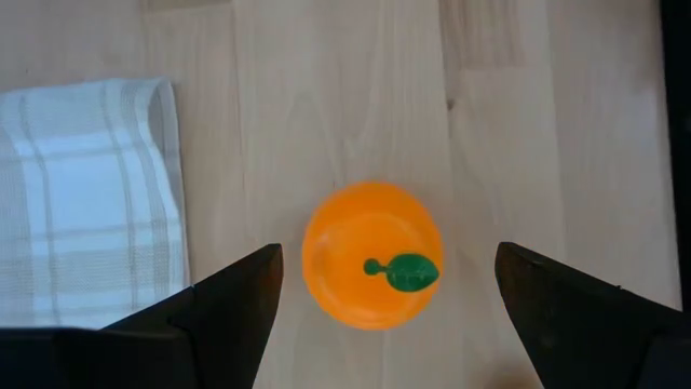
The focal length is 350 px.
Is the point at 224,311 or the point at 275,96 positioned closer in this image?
the point at 224,311

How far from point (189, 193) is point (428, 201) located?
4.19 inches

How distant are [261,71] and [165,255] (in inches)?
3.59

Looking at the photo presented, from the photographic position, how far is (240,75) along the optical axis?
157mm

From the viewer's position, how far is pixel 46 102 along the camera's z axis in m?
0.154

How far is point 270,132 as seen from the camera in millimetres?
156

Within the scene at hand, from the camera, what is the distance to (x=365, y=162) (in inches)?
6.03

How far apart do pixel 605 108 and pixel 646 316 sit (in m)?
0.121

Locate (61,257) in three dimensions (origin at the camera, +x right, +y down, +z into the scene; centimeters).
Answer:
(-12.8, 2.6, 15.4)

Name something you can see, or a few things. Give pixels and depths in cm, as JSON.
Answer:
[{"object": "orange", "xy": [371, 254], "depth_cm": 10.8}, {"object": "cloth", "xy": [87, 200], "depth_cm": 15.3}]

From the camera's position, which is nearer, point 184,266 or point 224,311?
point 224,311

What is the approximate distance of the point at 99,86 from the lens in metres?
0.152

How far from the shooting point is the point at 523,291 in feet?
0.294

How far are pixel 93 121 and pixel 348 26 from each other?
0.120 m

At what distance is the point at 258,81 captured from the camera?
156mm

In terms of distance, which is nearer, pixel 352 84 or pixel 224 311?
pixel 224 311

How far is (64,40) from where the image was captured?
0.525 feet

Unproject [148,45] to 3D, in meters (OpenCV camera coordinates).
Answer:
(-0.092, -0.070, 0.159)
